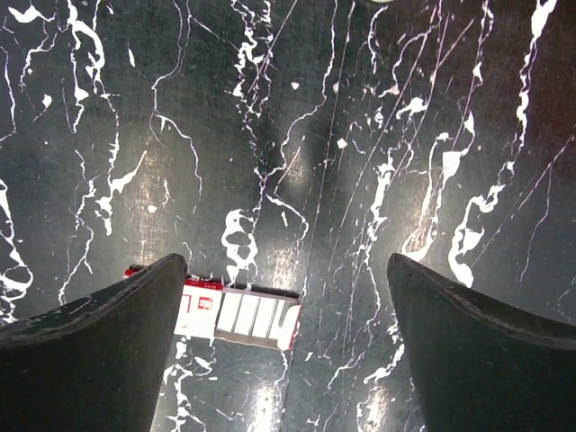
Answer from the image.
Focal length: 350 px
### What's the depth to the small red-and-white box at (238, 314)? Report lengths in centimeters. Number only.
25.7

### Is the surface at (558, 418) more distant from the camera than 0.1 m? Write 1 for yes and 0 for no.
0

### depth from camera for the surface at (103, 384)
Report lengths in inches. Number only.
3.3

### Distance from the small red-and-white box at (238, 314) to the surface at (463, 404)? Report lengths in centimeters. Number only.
19.0

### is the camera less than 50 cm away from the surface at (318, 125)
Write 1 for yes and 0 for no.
1

